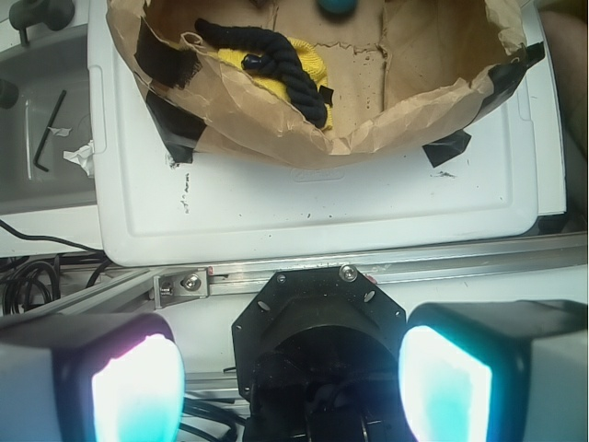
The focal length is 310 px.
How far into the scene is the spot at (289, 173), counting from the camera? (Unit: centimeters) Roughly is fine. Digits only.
28
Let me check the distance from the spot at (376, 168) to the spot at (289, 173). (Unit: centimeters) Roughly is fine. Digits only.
8
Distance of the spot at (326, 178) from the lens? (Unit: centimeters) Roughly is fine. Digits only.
28
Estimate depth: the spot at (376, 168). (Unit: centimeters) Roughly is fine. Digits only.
28
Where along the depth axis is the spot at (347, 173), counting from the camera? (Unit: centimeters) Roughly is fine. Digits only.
28
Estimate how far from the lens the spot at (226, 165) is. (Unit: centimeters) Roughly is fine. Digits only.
28
